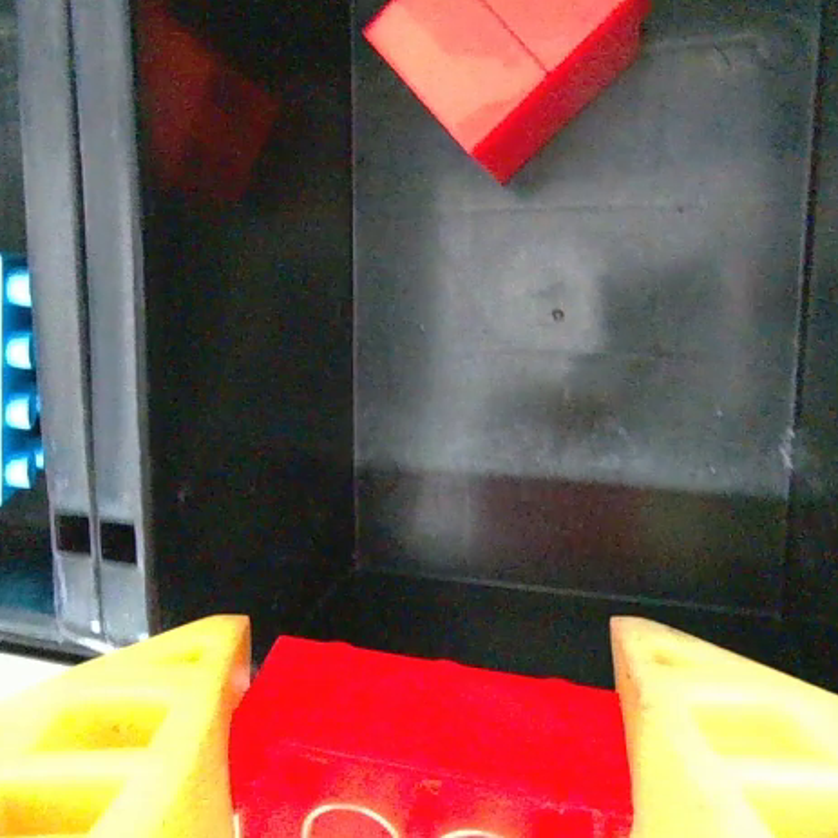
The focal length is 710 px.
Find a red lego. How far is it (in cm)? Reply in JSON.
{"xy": [357, 742], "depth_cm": 7.4}
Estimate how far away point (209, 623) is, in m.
0.088
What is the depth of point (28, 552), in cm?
19.8
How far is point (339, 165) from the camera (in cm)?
16.0
